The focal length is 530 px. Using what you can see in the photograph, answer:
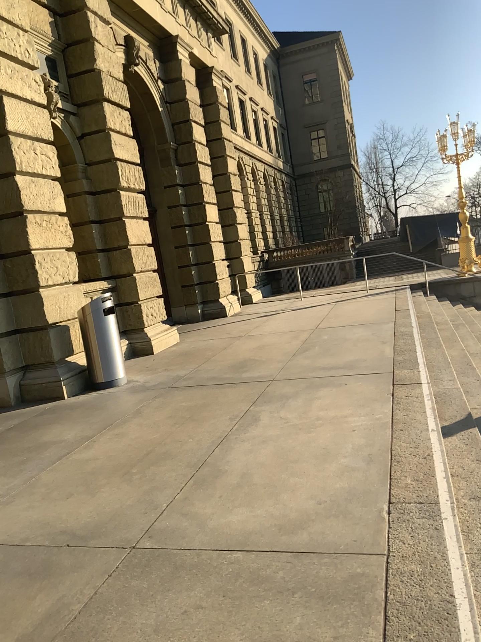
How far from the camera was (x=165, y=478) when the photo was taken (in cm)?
380

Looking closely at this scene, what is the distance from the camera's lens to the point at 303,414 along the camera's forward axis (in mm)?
4758

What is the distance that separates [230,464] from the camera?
3877mm

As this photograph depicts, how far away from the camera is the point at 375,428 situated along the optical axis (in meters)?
4.18

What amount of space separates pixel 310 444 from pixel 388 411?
0.87 metres

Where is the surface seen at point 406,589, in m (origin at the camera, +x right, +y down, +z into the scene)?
(0.72, 1.19, 2.29)

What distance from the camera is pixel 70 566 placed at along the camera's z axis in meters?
2.84

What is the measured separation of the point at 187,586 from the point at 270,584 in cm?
40

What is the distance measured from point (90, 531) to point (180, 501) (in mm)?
570

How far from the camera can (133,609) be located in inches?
95.0

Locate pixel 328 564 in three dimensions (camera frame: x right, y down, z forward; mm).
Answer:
(425, 1195, 2539)

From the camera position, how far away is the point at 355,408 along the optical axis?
4.70 meters

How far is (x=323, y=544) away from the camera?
2709 millimetres

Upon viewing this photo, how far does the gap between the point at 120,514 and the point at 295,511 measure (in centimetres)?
112

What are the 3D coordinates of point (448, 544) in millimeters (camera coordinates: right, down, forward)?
(1006, 1107, 2557)

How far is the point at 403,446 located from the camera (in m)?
3.72
